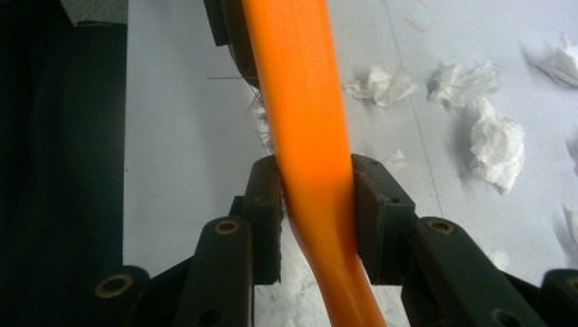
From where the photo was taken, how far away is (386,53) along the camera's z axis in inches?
8.78

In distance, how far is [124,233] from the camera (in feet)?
0.587

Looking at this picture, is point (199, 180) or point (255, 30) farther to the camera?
point (199, 180)

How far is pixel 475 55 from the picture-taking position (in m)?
0.226

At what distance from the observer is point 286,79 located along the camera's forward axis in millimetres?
82

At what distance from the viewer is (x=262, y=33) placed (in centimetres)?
8.1

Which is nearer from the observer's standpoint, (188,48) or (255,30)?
(255,30)

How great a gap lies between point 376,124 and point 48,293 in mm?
261

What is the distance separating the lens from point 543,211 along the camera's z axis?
0.194m

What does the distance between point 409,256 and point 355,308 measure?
2.9cm

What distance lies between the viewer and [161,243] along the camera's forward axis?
0.178 meters

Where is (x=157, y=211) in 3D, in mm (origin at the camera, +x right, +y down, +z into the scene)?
(-81, 30, 183)

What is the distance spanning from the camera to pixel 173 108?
0.663 feet

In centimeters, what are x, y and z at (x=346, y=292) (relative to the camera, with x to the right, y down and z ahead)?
(1.8, 3.9, 9.0)

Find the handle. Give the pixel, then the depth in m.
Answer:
[300, 87], 0.083 m

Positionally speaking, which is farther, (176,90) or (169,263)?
(176,90)

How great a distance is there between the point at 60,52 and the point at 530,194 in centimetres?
39.3

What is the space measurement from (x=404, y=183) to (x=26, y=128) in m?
0.293
